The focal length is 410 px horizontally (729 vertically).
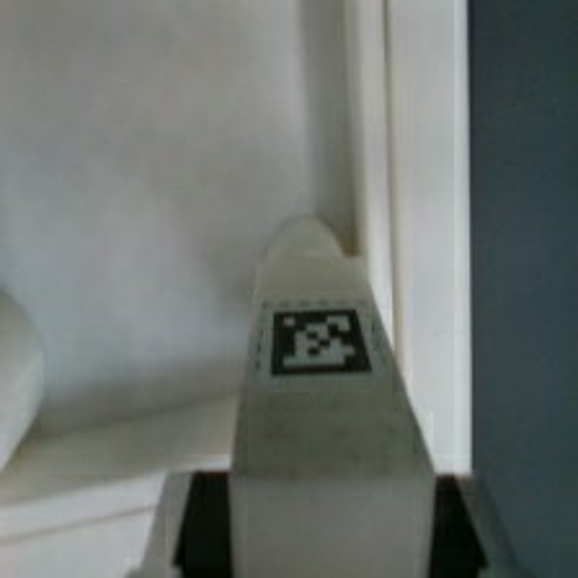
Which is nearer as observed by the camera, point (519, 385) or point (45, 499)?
point (45, 499)

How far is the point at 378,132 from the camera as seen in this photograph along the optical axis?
113 mm

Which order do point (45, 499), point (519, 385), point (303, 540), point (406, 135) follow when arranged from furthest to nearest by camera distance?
1. point (519, 385)
2. point (45, 499)
3. point (406, 135)
4. point (303, 540)

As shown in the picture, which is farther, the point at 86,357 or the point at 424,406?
the point at 86,357

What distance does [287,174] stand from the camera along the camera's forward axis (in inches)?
5.48

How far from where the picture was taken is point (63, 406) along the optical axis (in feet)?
0.498

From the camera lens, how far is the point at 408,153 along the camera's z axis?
0.369ft

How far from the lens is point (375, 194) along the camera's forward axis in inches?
4.56

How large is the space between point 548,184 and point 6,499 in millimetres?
194

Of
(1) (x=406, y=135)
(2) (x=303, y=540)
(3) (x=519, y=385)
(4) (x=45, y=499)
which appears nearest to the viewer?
(2) (x=303, y=540)

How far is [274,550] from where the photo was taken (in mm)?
60

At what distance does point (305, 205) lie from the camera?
0.141 meters

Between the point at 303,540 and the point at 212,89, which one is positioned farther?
the point at 212,89

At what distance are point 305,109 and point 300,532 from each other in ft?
0.304

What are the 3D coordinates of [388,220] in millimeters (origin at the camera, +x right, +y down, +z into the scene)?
(27, -10, 116)

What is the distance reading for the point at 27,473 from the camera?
140 mm

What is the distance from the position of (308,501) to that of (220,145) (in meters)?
0.094

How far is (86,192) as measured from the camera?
138mm

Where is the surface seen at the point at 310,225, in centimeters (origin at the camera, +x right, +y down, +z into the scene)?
(0.6, -1.1, 13.7)

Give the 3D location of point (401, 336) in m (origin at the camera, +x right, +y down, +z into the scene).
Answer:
(0.032, 0.009, 0.122)

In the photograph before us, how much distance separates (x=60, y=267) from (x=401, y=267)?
0.377 feet

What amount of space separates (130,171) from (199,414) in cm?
5.4

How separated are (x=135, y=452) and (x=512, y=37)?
0.489ft
